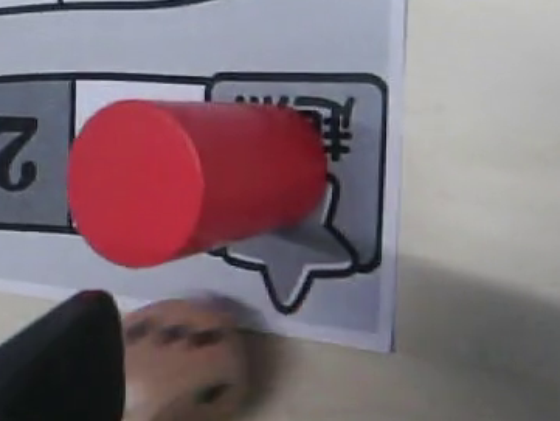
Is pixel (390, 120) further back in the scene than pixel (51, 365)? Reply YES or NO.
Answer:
YES
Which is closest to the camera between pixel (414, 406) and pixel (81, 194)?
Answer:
Pixel (81, 194)
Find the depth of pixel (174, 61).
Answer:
212 mm
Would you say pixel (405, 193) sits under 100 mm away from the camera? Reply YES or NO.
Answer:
NO
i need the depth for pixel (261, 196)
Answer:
165 mm
